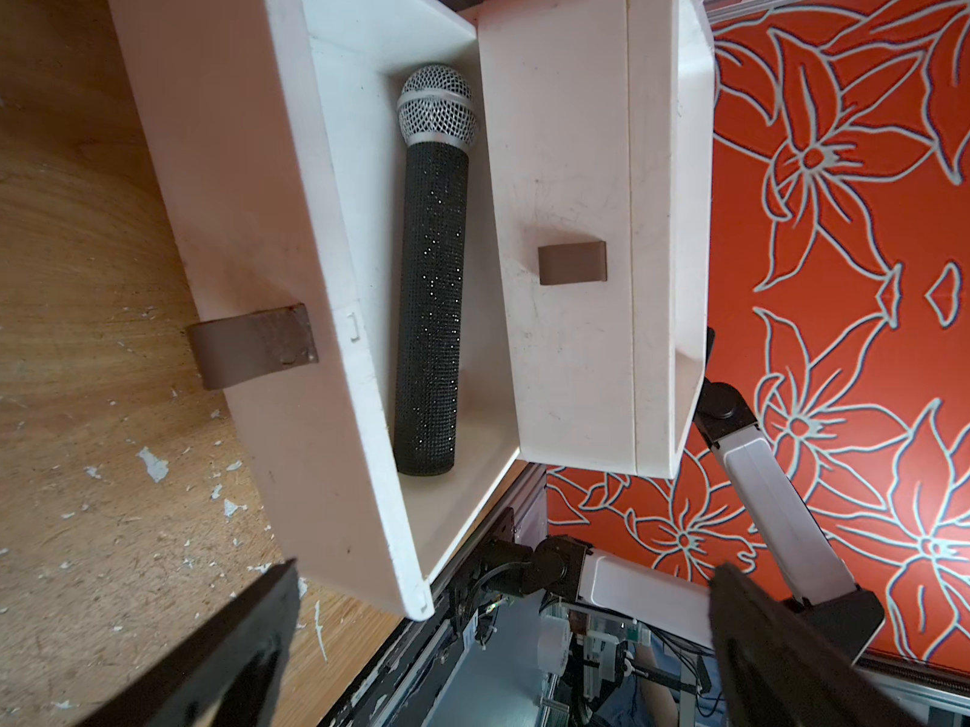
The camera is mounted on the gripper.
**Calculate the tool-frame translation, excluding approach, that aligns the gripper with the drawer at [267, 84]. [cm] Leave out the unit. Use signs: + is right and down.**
-6.8, -10.0

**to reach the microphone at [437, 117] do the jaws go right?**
no

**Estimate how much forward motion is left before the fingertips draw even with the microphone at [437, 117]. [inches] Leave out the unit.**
8.1

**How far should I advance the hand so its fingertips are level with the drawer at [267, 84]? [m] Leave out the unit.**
0.079

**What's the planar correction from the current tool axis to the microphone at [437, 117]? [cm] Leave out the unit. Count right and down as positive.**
-3.4, -9.5

